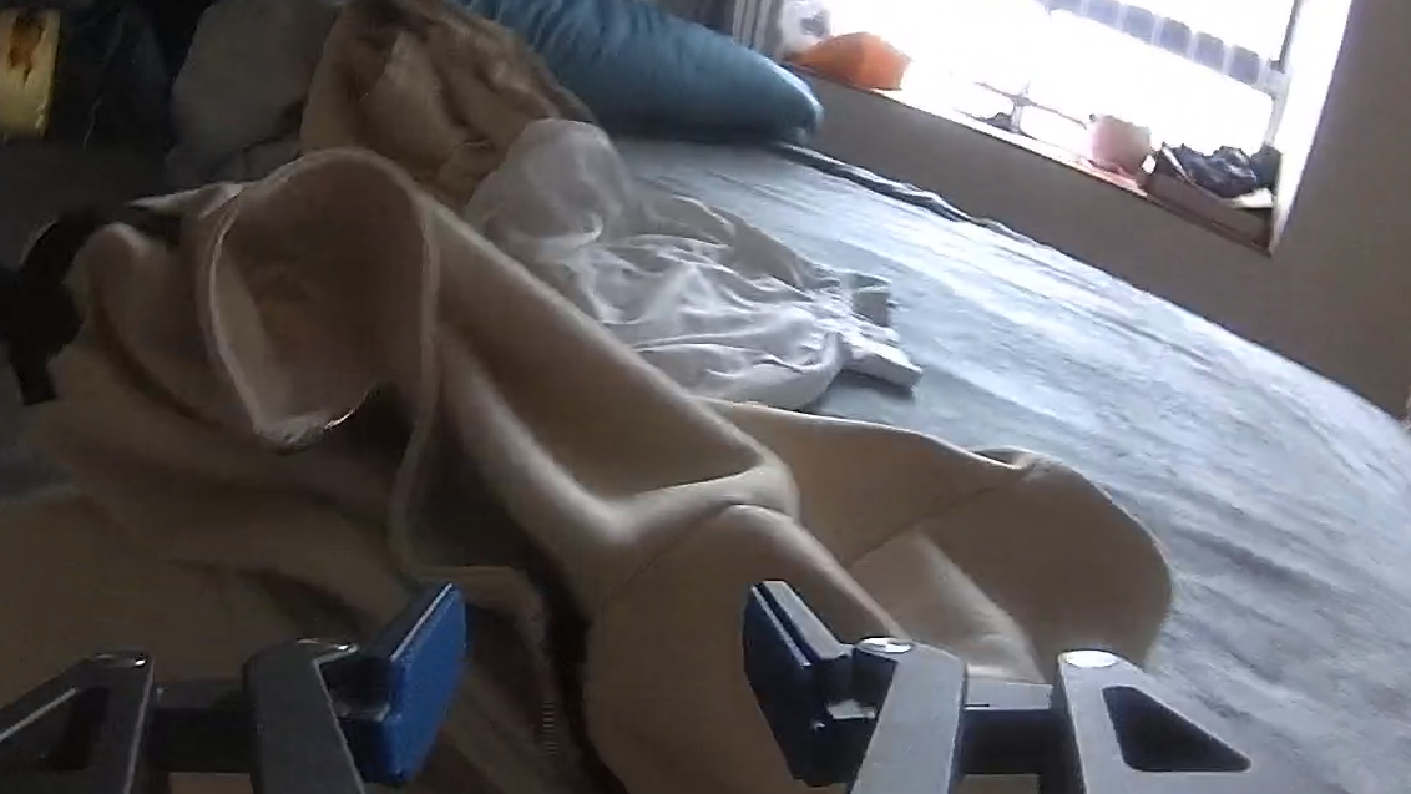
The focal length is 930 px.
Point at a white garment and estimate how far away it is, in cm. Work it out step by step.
Location: (727, 310)
Opposite edges: (489, 176), (849, 370)
Span in pixels = √((849 - 489)² + (370 - 176)²) = 409 px
Real span ≈ 32.4 cm
Depth = focal length × real span / span in pixels = 930 × 32.4 / 409 = 73.7 cm
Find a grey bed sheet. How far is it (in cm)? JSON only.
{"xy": [1350, 603], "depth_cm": 52.2}
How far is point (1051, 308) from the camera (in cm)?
108.0
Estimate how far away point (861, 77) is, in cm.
234.5
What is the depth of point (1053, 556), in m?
0.28
